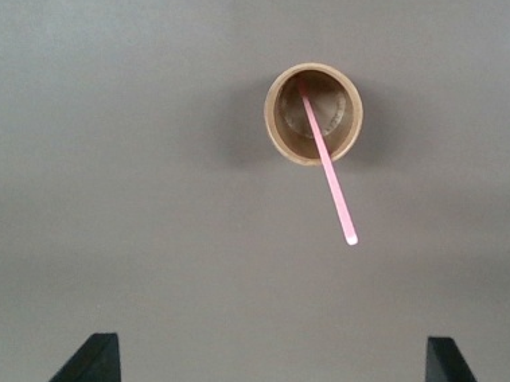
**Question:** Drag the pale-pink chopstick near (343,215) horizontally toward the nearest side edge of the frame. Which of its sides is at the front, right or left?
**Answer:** right

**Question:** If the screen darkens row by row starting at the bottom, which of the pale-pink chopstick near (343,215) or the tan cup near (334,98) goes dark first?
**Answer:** the pale-pink chopstick

